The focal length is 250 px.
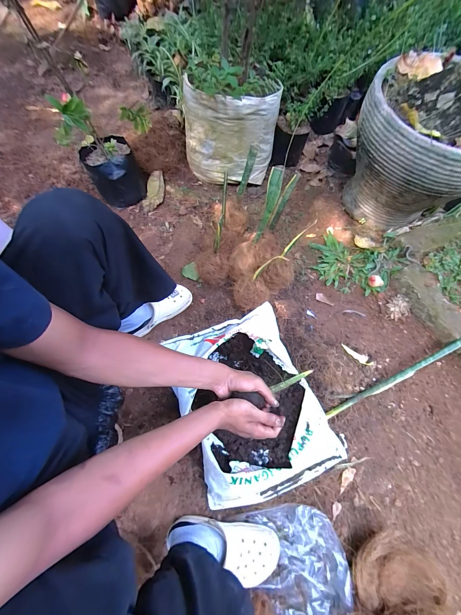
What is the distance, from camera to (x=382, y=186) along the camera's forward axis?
73.0 cm

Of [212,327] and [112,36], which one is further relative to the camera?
[112,36]

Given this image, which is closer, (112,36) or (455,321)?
(455,321)

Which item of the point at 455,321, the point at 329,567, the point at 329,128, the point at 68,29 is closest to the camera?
the point at 329,567

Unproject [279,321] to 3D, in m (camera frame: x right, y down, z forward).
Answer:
(0.150, 0.042, 0.775)

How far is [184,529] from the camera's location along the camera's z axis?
53.1cm

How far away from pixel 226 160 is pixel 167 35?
0.571 m

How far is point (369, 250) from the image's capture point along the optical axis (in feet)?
2.715

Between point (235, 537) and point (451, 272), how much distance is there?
962 millimetres

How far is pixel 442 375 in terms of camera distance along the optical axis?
732 mm

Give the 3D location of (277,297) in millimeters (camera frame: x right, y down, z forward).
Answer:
(150, -32, 817)

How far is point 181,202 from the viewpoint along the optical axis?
89.6 centimetres

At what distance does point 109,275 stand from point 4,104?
1.276 m

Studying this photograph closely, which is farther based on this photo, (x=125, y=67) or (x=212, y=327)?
(x=125, y=67)

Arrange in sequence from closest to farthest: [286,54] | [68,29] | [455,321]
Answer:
1. [455,321]
2. [286,54]
3. [68,29]

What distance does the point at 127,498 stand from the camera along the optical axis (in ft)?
1.090

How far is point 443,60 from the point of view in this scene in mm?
709

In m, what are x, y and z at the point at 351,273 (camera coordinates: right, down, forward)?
(0.401, -0.112, 0.841)

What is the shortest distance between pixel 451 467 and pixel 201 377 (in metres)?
0.702

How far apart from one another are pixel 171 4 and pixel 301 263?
4.631 feet

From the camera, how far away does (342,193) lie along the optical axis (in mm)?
953

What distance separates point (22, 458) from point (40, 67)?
4.960ft

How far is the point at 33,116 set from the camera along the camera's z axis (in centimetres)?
101.8
